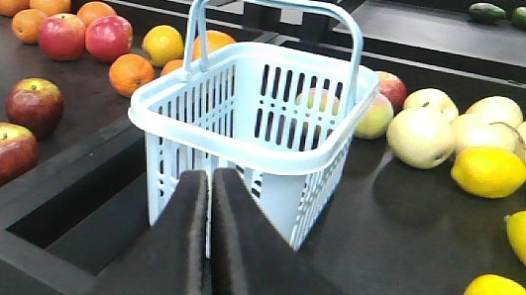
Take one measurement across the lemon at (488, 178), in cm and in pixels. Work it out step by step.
Real size ≈ 6.4 cm
Endpoints: (488, 146), (488, 197)
Size in pixels = 197 − 146 = 51 px
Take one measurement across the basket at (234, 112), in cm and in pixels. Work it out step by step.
Real size ≈ 21.3 cm
Endpoints: (133, 94), (352, 133)
Size in pixels = √((352 − 133)² + (133 − 94)²) = 222 px
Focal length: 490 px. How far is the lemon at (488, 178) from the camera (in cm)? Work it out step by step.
Distance = focal length × real size ÷ size in pixels = 490 × 6.4 ÷ 51 = 61.5 cm
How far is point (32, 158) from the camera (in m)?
0.553
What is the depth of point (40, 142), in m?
0.683
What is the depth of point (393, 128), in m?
0.689
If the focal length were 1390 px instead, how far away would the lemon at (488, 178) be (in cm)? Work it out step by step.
Distance = focal length × real size ÷ size in pixels = 1390 × 6.4 ÷ 51 = 174.4 cm
